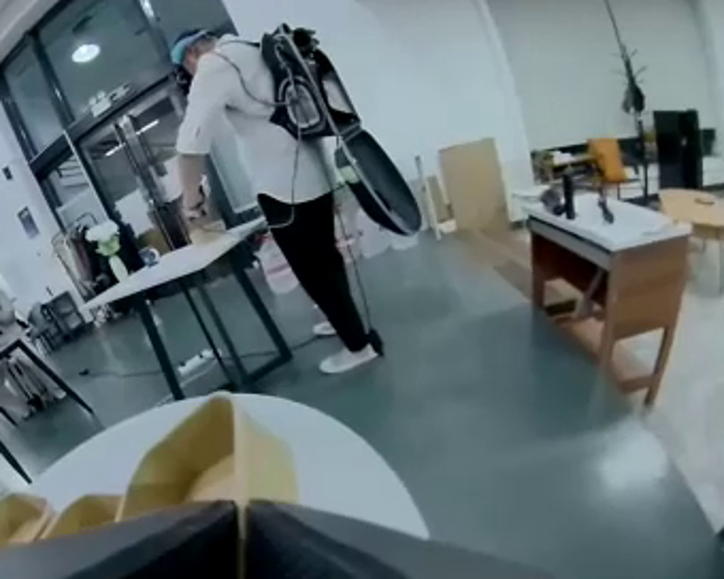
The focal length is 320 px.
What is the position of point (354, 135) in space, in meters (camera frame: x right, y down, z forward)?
(-0.005, -0.596, 1.248)

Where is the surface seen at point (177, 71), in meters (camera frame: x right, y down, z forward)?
(-1.744, -2.451, 2.813)

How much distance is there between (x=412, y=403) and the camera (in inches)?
48.38

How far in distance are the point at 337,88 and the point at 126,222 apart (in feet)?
12.051

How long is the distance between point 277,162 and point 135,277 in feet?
2.670

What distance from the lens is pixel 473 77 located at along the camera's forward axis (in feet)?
10.117

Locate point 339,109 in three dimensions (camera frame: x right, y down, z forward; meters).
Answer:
(-0.051, -0.683, 1.198)

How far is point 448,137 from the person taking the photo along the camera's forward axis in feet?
10.690

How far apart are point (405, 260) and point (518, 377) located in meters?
1.582

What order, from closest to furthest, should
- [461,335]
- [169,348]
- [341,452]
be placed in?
[341,452], [461,335], [169,348]

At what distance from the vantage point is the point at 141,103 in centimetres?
299.3

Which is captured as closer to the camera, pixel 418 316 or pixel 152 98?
pixel 418 316

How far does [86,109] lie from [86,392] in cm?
363.8

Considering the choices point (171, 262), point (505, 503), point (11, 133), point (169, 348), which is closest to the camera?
point (505, 503)

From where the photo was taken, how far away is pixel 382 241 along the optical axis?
305.3 cm

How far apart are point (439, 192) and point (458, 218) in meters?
0.317

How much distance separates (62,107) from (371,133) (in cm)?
387.2

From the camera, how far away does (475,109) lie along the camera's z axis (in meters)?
3.192

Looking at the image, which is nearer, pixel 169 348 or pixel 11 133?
pixel 169 348

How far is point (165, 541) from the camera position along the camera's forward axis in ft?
0.194

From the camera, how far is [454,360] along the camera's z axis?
1.419 meters

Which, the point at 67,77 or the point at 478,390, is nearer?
the point at 478,390

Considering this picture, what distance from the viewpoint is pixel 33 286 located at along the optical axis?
3.127m
